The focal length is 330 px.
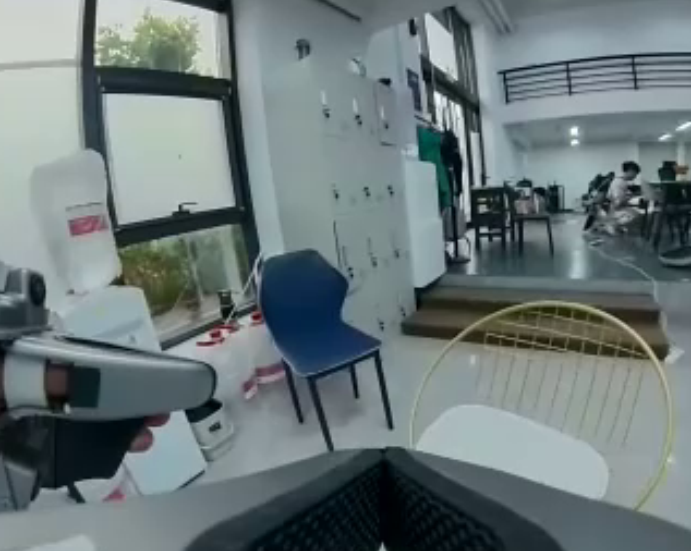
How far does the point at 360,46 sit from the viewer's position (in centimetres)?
256.4

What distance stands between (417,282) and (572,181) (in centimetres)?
463.2

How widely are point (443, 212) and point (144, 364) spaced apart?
11.324ft

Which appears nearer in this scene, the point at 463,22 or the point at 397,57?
the point at 397,57

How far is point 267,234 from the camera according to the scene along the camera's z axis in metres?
2.105

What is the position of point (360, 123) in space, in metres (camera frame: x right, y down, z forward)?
(0.079, -0.927, 1.909)

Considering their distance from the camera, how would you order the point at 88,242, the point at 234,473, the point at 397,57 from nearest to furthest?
the point at 88,242, the point at 234,473, the point at 397,57

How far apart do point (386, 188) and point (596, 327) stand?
1645 mm

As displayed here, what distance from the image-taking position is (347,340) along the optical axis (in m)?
1.418

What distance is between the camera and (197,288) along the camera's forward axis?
2.000 meters

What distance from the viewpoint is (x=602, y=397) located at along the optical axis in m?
1.215

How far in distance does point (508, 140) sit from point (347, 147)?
5.008 m

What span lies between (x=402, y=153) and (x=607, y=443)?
2158mm

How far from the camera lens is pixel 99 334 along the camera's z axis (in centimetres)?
97.5

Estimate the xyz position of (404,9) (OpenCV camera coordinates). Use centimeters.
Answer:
(43.0, -223.2, 231.3)

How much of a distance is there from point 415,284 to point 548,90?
5092mm

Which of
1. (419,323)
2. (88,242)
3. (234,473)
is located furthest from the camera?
(419,323)

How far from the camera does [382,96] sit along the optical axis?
2083 mm

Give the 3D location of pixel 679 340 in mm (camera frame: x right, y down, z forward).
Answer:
(2054, 392, 1417)

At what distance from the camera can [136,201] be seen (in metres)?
1.621

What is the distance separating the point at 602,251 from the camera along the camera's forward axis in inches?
107.61

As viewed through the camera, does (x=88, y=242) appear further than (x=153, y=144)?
No
